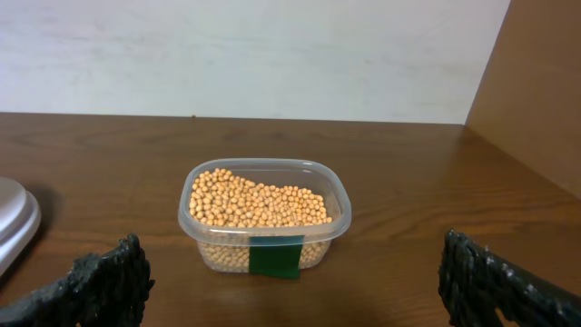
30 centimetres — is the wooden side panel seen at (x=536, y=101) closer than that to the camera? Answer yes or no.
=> no
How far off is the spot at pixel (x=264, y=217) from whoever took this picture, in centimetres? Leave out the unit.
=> 28.1
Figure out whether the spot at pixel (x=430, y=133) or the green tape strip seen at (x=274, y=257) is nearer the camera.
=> green tape strip seen at (x=274, y=257)
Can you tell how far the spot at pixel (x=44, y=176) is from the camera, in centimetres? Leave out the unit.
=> 38.6
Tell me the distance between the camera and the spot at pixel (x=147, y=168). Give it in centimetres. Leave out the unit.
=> 42.4
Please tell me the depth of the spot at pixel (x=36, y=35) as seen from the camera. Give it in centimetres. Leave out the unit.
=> 47.6
